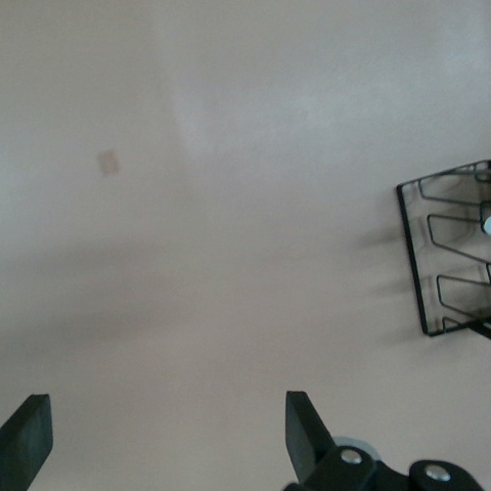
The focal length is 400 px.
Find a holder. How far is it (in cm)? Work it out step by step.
Location: (452, 257)
Edge pixels: (457, 167), (457, 329)
Size in the image = 329 - 167 = 162 px
Actual size ≈ 23.5 cm
Depth = focal length · actual size / size in the image = 400 · 23.5 / 162 = 58.0 cm
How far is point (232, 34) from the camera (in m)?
0.499
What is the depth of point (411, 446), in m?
0.609
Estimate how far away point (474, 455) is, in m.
0.614
